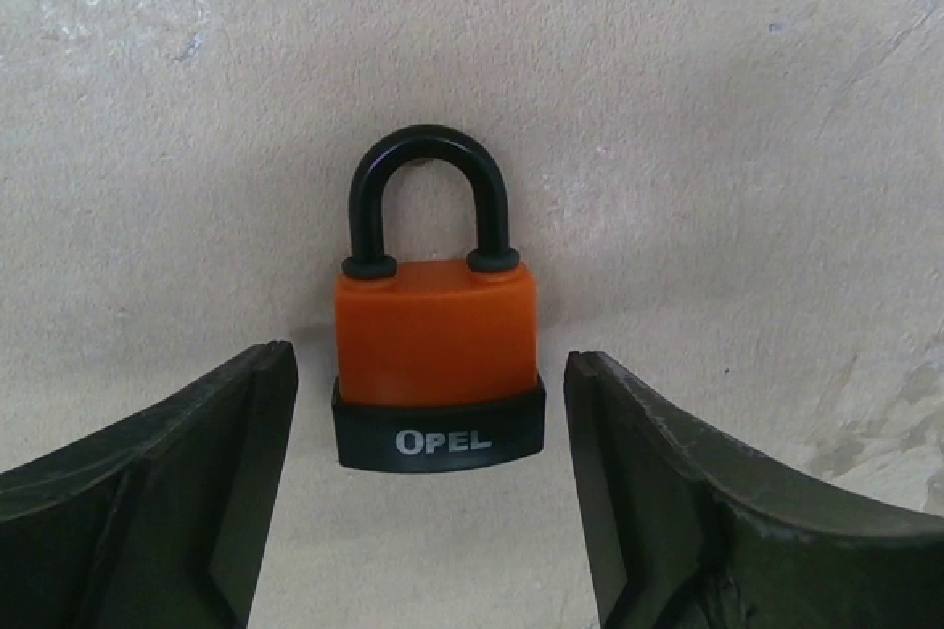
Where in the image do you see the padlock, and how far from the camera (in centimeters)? (435, 348), 14.0 cm
